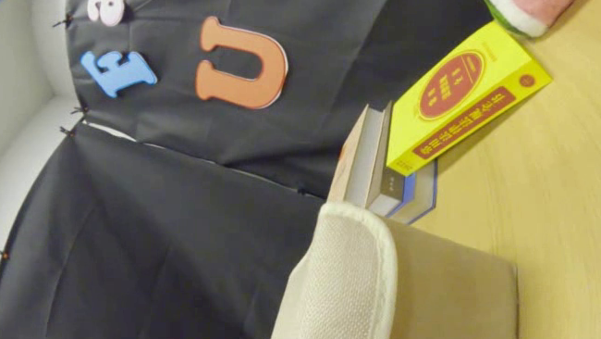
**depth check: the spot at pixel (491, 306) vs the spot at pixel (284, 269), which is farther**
The spot at pixel (284, 269).

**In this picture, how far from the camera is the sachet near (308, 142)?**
I don't see a sachet.

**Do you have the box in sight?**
yes

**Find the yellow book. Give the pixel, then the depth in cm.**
(467, 96), 29.8 cm

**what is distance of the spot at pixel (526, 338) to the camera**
The camera is 12.5 cm from the spot at pixel (526, 338).

